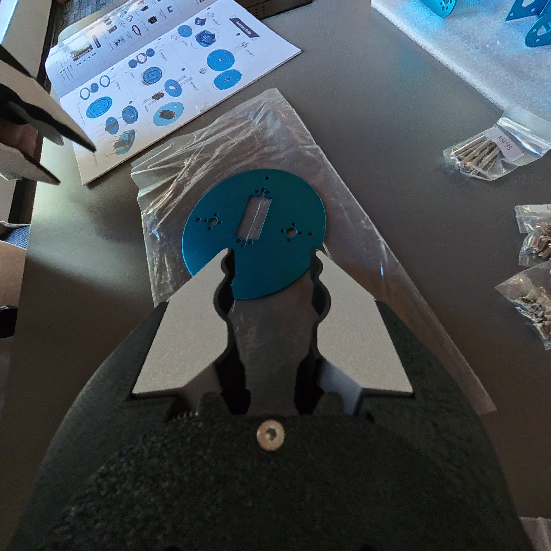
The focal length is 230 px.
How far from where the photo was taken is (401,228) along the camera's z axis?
161 millimetres

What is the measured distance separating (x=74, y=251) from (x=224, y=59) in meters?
0.286

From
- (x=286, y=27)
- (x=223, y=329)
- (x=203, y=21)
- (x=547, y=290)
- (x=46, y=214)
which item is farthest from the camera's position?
(x=203, y=21)

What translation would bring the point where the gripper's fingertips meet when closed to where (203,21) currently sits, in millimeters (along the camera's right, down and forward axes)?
(-100, -341, 173)

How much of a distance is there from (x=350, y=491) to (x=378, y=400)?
0.076ft

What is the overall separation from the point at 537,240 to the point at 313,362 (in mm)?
152

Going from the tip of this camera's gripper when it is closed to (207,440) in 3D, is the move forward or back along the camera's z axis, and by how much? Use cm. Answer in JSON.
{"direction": "back", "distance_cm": 10.4}

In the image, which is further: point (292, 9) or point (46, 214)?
point (292, 9)

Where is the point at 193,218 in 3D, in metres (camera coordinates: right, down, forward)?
(-0.073, -0.051, 0.205)

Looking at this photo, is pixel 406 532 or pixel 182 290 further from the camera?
pixel 182 290

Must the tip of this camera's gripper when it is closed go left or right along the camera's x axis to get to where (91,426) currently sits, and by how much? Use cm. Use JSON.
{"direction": "left", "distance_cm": 4.3}

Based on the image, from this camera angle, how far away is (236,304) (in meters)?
0.167

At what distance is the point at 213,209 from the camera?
0.203 m

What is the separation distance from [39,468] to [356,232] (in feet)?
0.882

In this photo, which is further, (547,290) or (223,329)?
(547,290)

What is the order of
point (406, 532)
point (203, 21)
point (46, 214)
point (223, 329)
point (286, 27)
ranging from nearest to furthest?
point (406, 532) → point (223, 329) → point (46, 214) → point (286, 27) → point (203, 21)

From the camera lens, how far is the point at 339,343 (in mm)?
75

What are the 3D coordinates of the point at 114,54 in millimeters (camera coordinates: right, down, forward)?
(-239, -326, 342)

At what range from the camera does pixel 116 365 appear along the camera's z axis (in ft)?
0.224

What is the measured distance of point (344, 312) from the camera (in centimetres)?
8.7

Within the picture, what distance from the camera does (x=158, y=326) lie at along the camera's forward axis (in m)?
0.081

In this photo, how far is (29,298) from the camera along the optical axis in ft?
0.699

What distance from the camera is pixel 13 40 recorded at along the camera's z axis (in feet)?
6.841

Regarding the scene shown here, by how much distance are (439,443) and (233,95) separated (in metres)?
0.328

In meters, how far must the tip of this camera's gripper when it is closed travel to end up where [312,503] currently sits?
0.125

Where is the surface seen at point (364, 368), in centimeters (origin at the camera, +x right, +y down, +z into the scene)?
(2.6, 2.7, 6.7)

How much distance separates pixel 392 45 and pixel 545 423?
32.3 centimetres
